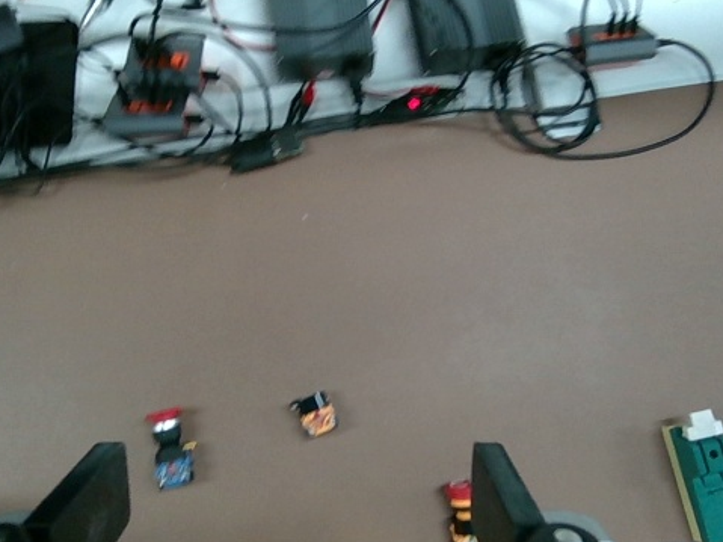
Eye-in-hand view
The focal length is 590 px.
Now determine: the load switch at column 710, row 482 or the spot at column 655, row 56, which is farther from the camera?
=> The spot at column 655, row 56
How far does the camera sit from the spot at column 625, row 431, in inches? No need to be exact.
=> About 26 in
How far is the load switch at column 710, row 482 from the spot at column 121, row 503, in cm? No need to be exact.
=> About 65 cm
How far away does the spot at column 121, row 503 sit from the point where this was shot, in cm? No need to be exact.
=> About 15 cm
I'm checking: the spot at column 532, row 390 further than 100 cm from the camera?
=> No
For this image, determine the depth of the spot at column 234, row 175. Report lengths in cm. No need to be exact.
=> About 69 cm
